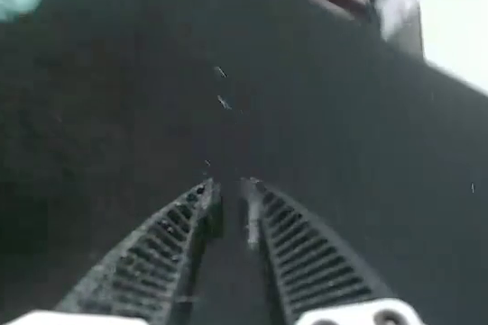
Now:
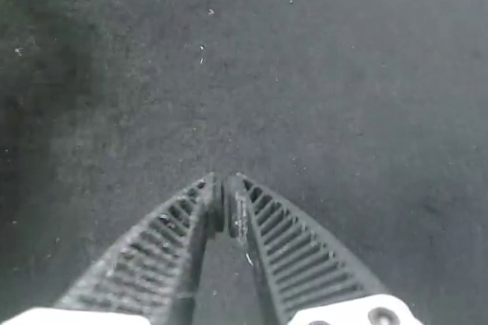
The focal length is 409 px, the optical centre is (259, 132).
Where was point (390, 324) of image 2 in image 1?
on the gripper
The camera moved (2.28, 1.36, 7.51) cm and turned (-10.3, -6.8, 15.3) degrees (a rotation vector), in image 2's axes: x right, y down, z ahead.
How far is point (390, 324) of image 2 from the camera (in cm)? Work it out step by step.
Match in image 1: it moves with the camera, so can't triangulate
Depth ≈ 7.6 cm
